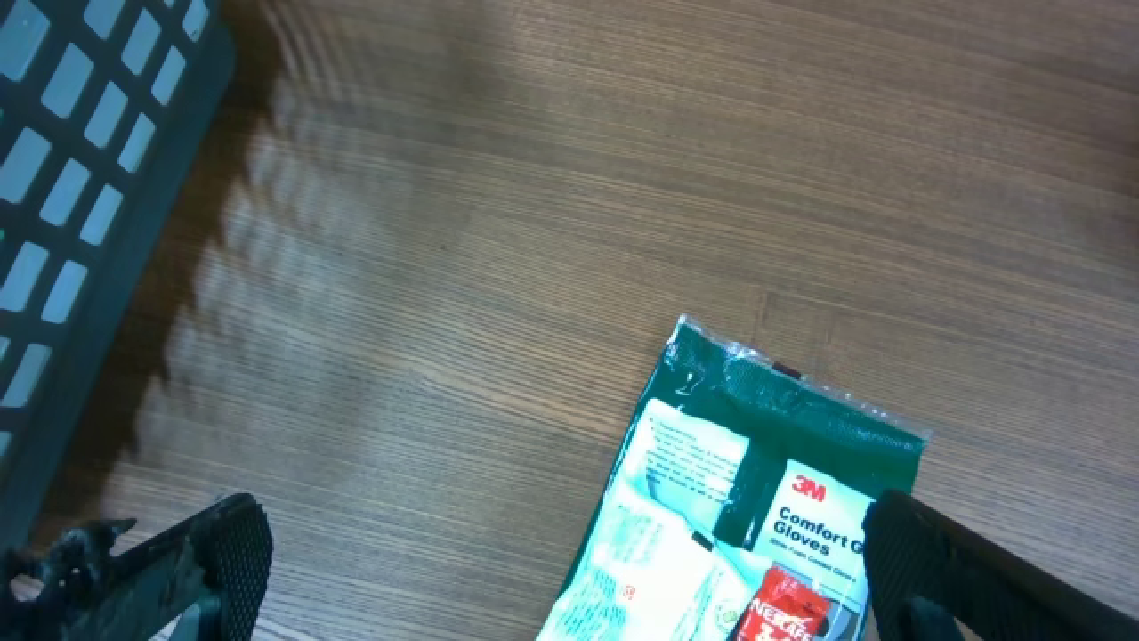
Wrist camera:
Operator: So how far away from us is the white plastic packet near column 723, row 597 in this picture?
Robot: 25.4 cm
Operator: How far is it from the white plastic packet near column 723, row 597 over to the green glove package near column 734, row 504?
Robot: 4.0 cm
